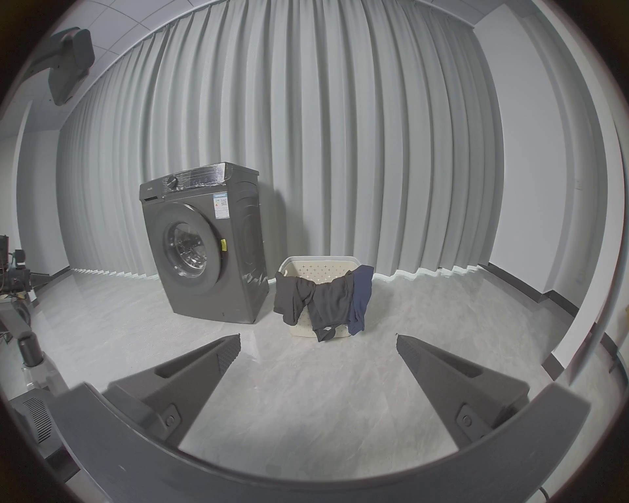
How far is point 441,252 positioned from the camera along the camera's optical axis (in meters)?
1.296

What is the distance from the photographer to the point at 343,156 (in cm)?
106.5

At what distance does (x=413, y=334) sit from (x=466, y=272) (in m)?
1.170

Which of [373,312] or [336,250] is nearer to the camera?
[373,312]

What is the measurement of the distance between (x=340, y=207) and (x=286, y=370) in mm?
1045

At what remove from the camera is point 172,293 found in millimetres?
841

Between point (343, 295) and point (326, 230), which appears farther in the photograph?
point (326, 230)

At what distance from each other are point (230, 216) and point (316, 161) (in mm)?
716

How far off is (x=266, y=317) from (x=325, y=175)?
1.006m

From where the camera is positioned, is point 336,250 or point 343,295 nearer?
point 343,295

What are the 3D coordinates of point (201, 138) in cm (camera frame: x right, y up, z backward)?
(-87.0, 86.8, -100.8)

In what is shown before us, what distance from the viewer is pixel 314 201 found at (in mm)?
1186

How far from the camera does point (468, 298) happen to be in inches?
38.64

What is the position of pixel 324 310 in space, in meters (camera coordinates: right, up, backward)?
(0.040, -0.242, -0.672)

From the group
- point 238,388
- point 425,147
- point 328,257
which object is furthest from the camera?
point 425,147

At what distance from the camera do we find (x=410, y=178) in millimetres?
1163

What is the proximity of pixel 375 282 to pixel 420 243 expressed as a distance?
0.494 metres

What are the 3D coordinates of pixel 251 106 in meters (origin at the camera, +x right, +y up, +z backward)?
(-0.450, 1.026, -0.934)

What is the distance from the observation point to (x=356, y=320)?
671mm

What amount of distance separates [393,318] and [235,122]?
65.88 inches

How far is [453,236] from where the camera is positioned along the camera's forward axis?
126.5 cm

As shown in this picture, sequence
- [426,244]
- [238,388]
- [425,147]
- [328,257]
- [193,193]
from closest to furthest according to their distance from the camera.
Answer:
[238,388]
[193,193]
[328,257]
[425,147]
[426,244]

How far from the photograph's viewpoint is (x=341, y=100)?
0.927 meters
